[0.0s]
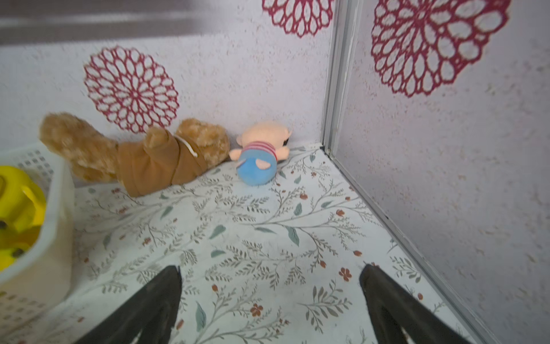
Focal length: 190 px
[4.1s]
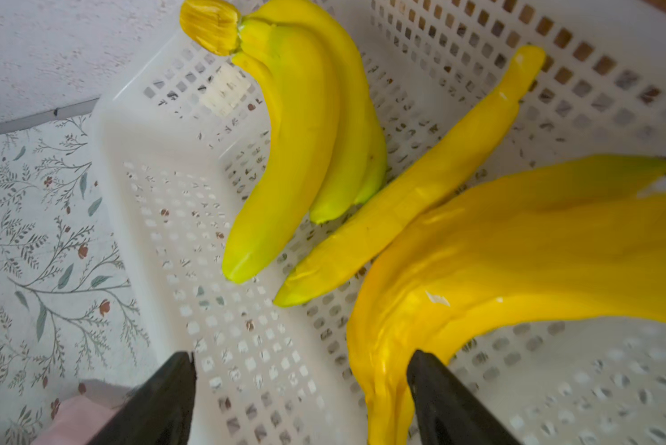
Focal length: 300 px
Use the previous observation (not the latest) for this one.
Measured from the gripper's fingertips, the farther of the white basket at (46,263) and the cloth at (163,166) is the cloth.
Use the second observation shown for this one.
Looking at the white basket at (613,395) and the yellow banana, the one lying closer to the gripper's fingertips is the yellow banana.
